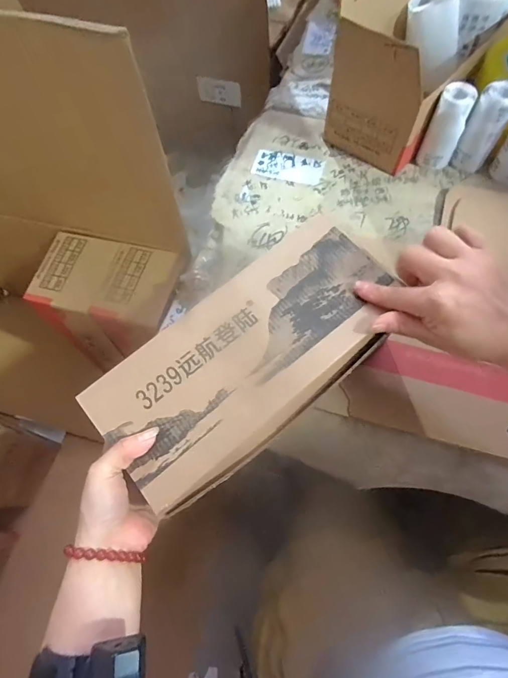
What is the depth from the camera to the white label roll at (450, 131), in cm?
49.0
